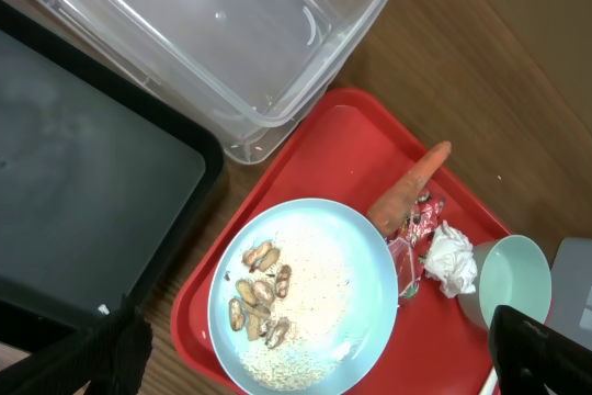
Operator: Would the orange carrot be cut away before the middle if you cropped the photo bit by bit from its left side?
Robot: no
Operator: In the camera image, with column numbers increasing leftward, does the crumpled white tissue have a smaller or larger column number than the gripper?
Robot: smaller
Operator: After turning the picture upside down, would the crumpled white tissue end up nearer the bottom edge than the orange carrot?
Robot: no
